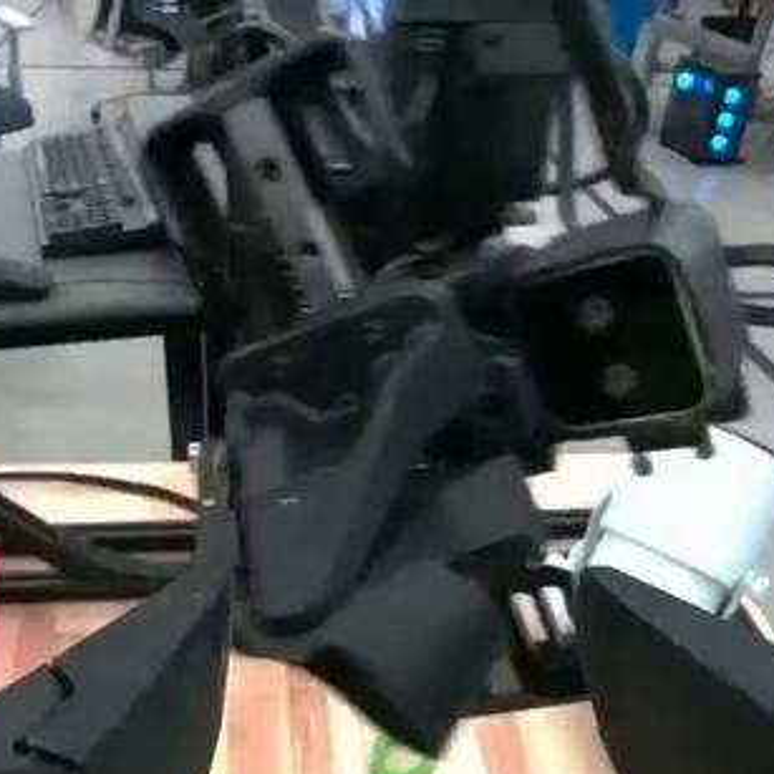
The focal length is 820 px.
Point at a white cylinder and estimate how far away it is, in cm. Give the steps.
Pixel: (684, 525)
Opposite edges: (622, 485), (759, 553)
Size in the image = √((759 - 622)² + (553 - 485)²) = 153 px
True size ≈ 10.0 cm
Depth = focal length · true size / size in the image = 820 · 10.0 / 153 = 53.6 cm
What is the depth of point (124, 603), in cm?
66.3
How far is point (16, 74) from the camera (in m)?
3.022
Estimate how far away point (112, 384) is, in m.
2.420
